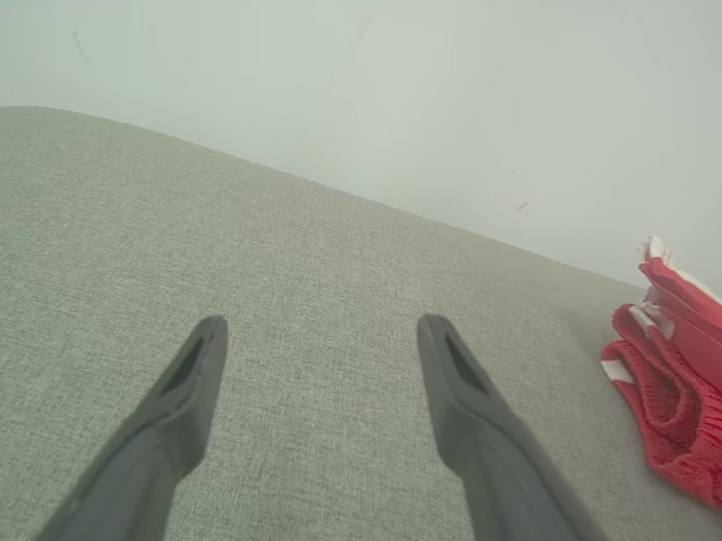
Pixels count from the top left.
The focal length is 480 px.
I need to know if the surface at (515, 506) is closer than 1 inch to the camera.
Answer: no
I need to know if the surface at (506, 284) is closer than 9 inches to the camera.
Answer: no
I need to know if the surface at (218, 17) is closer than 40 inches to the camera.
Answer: yes
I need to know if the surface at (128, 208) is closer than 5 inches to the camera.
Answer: no
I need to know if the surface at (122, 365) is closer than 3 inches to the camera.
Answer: no
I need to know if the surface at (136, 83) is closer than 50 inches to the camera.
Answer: yes
